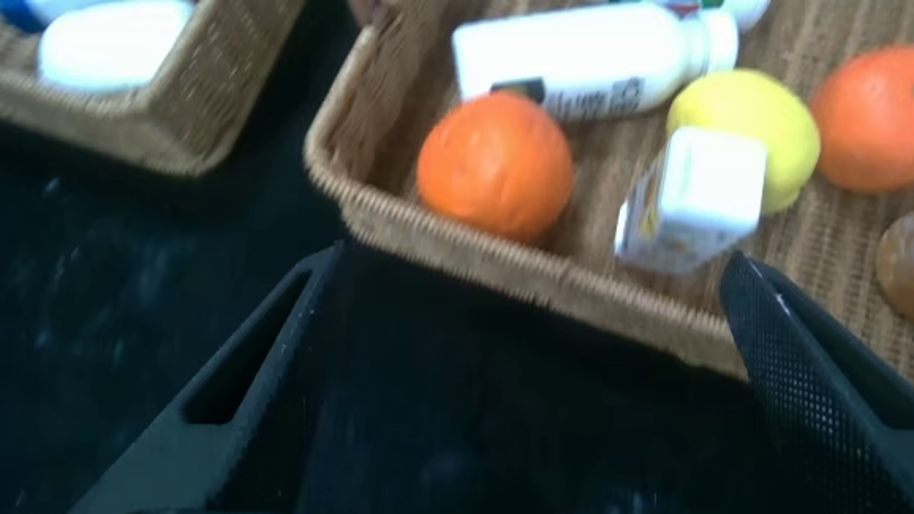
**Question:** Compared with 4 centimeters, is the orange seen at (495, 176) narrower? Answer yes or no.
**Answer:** no

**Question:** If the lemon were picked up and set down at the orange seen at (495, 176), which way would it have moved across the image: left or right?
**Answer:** left

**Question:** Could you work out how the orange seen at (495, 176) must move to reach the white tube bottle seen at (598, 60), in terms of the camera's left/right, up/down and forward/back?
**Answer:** right by 5.3 centimeters, up by 6.8 centimeters, forward by 3.7 centimeters

